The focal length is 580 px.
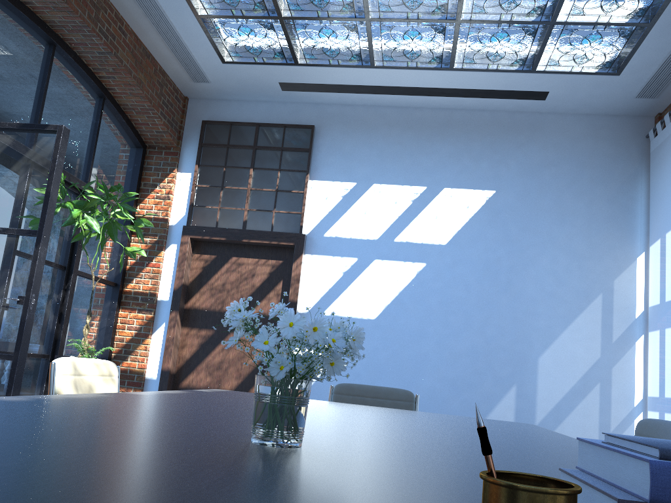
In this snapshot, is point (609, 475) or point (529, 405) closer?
point (609, 475)

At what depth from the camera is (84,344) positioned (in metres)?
4.80

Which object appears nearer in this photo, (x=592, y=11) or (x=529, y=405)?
(x=592, y=11)

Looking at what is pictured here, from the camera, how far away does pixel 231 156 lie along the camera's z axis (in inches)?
261

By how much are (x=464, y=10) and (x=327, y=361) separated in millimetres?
4439

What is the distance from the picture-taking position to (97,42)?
5083 mm

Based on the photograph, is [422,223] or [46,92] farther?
[422,223]

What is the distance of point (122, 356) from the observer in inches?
250

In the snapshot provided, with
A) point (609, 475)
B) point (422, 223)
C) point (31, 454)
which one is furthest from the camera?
point (422, 223)

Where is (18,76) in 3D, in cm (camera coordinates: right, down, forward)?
(-257, -161, 470)

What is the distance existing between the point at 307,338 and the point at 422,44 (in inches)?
191

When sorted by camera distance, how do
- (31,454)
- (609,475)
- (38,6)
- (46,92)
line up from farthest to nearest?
1. (46,92)
2. (38,6)
3. (31,454)
4. (609,475)

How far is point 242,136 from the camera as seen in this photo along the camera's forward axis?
21.9ft

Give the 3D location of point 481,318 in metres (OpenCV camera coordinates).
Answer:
(1.51, 0.46, 6.02)

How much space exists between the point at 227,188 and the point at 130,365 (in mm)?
2232

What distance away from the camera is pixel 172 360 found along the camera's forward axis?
6278 millimetres

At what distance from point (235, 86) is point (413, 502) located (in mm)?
6298

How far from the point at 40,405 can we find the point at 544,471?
1.24 meters

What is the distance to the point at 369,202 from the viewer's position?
6385mm

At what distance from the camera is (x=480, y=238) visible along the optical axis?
6165 millimetres

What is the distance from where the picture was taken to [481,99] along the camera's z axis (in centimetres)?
618

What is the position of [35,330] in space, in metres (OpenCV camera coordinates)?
(-2.67, 0.50, 5.18)

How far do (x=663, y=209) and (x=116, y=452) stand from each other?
590cm
